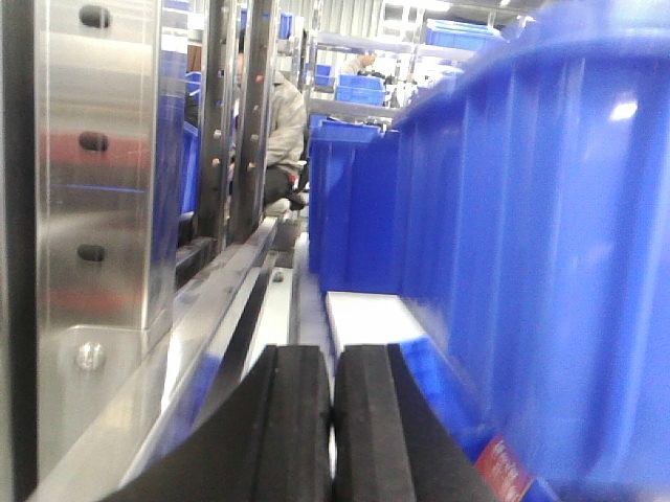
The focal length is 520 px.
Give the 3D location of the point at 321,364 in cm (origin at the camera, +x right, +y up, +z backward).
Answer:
(0.0, -2.6, -9.9)

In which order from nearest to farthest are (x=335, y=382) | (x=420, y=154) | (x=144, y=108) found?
(x=335, y=382), (x=144, y=108), (x=420, y=154)

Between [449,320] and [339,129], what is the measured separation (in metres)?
0.281

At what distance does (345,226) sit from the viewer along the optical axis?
1.733ft

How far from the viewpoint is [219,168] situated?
86.3 centimetres

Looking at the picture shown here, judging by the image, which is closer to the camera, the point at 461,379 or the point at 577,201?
the point at 577,201

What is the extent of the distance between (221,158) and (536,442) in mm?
735

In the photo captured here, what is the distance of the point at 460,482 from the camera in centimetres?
7.0

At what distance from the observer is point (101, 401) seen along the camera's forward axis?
10.03 inches

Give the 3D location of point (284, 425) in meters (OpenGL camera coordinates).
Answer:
(-0.006, -0.032, -0.083)

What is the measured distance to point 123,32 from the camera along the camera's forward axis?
0.215m

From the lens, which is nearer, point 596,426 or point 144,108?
point 596,426

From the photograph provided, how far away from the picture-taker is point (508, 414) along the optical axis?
8.70 inches

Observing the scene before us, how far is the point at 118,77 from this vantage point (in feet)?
0.722

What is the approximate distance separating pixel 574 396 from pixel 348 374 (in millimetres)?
134

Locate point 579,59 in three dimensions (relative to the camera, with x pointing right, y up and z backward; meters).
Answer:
(0.084, 0.056, -0.171)

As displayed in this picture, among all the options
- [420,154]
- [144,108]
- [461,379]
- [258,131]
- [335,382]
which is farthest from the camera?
[258,131]

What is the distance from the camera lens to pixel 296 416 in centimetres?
8.5

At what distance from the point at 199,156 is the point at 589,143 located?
0.754 metres

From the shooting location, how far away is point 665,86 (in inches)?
6.37

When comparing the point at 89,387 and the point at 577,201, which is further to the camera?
the point at 89,387

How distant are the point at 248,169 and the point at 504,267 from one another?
761 mm

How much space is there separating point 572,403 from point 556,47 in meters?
0.128
